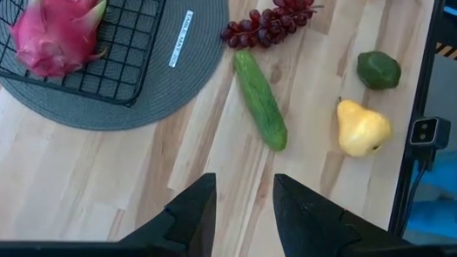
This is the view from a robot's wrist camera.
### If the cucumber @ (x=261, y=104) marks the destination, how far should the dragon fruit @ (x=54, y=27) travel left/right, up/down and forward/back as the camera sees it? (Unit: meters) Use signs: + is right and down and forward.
[+0.254, +0.081, +0.082]

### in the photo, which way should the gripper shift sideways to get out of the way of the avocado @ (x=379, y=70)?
left

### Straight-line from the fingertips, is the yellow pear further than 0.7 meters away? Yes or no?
No

